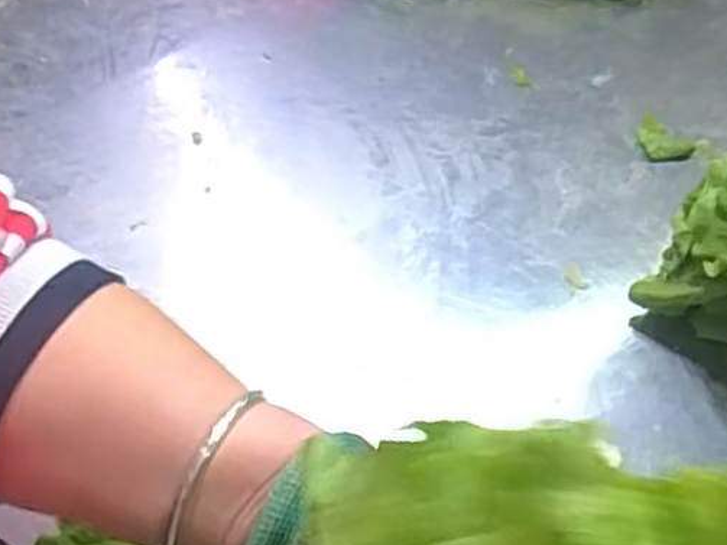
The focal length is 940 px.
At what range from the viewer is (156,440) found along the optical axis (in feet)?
1.086

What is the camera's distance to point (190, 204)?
0.629m

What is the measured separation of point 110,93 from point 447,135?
25.3 centimetres

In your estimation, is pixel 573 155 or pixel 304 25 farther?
pixel 304 25

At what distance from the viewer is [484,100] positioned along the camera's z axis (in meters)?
0.716

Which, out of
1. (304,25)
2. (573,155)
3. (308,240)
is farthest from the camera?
(304,25)

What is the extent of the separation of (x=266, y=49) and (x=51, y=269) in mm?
426

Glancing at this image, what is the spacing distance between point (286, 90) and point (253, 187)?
4.33 inches

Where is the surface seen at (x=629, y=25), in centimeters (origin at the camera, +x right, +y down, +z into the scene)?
(23.3, -21.8, 80.4)

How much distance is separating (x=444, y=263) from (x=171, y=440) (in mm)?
306

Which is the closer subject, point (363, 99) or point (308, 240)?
point (308, 240)

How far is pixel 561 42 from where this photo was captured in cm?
77.2

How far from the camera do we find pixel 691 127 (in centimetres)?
70.2

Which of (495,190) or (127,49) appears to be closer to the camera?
(495,190)

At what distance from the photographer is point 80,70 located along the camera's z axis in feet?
2.306

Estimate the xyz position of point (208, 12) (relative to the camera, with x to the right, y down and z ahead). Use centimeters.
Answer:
(-12.9, -21.8, 76.3)

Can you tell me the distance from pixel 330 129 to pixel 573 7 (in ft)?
0.901

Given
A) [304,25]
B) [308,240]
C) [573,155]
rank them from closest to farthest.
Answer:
[308,240], [573,155], [304,25]

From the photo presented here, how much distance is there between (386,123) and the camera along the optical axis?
2.266 ft

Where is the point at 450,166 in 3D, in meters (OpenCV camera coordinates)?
(0.062, -0.077, 0.666)

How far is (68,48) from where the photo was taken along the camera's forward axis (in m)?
0.723

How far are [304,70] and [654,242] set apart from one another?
29.5 centimetres

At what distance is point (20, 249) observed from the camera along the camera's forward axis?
34.8cm
